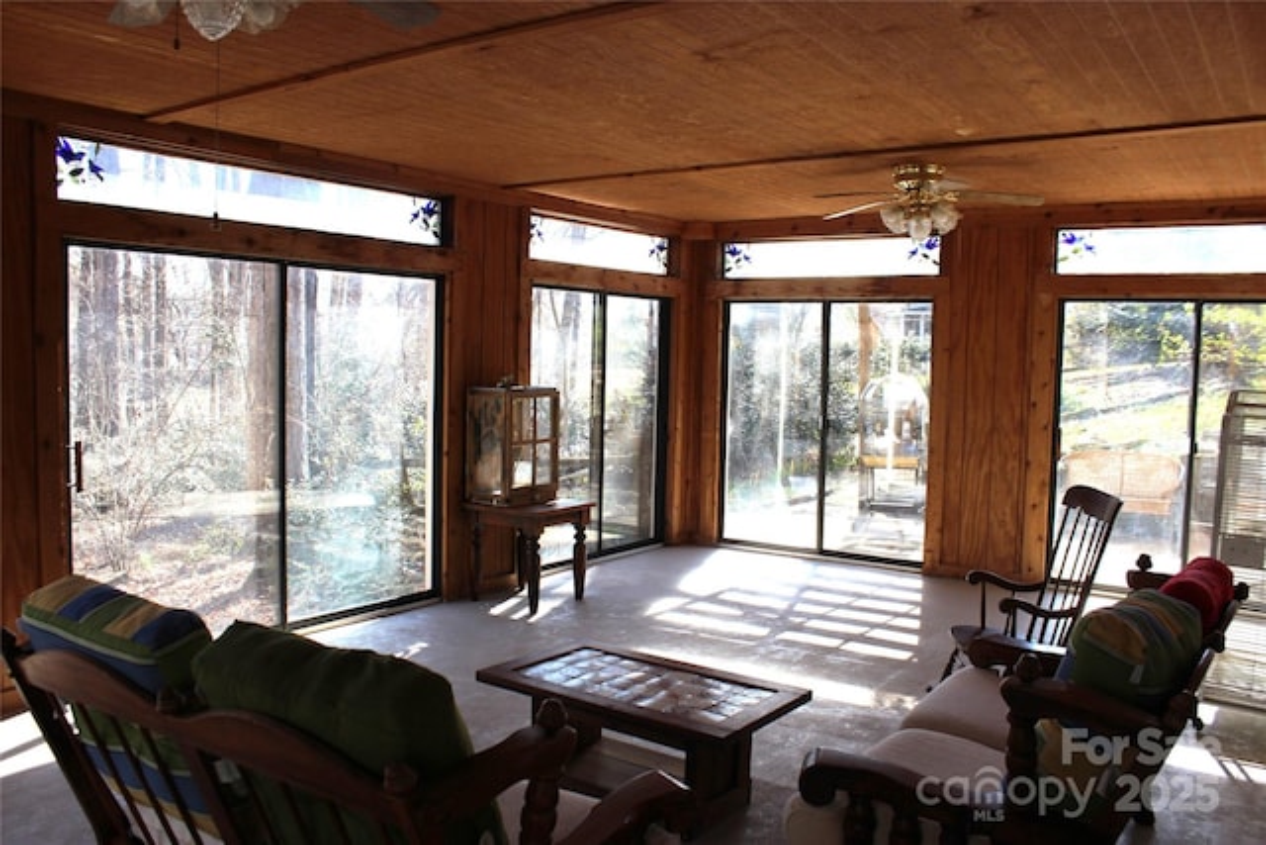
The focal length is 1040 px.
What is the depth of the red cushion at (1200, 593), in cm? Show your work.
Opposite edges: (1170, 577), (1219, 624)
Real size ≈ 17.3 cm
Size in pixels = √((1219 - 1170)² + (624 - 577)²) = 68 px
Distance = focal length × real size / size in pixels = 1040 × 17.3 / 68 = 264.6 cm
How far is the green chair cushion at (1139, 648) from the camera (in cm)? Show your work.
Opposite edges: (1075, 623), (1196, 665)
Real size ≈ 28.1 cm
Size in pixels = √((1196 - 1075)² + (665 - 623)²) = 128 px
Distance = focal length × real size / size in pixels = 1040 × 28.1 / 128 = 228.3 cm
